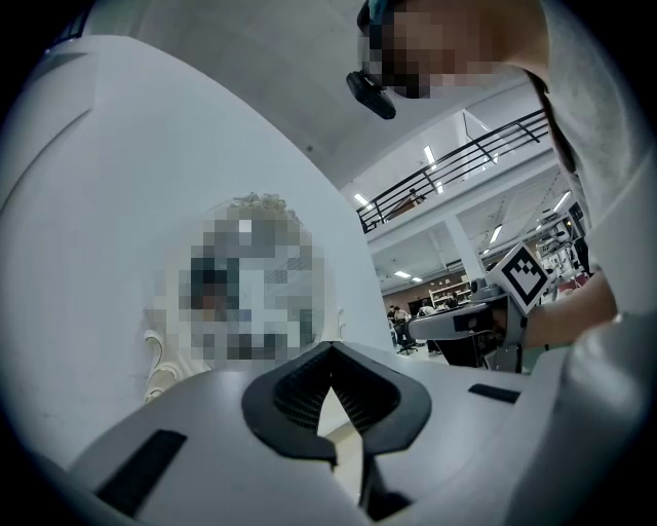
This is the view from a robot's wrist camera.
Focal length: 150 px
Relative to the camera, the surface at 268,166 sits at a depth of 26 in.
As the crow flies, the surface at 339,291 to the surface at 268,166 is 27 in.
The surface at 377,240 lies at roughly 124 in from the camera.
